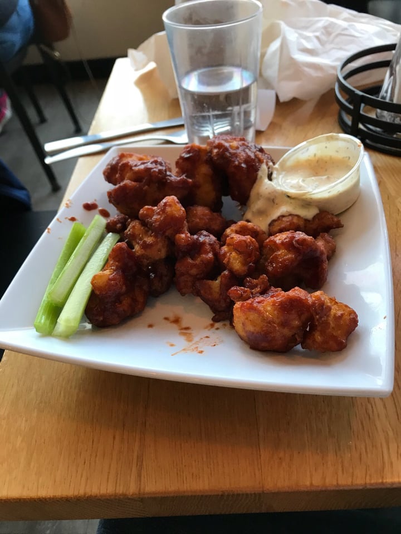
What's the camera depth reading for the celery stick located at 45,305?
=> 0.481 meters.
Which is farther out, the breaded chicken piece located at 117,289 or the metal fork?
=> The metal fork.
Tell me if the breaded chicken piece located at 117,289 would slide into a 0.018 meters opening without touching the sides. Return a boolean.
=> False
How far away does the fried cauliflower wing located at 147,188 sit from the point where this was shot?
=> 0.544 meters.
How far into the scene is the creamy dipping sauce located at 313,173, counting from the camera?
=> 0.554 meters.
Estimate the actual length of the fried cauliflower wing located at 147,188.
=> 0.066 meters.
How long is the creamy dipping sauce located at 313,173 in actual size?
=> 0.068 meters.
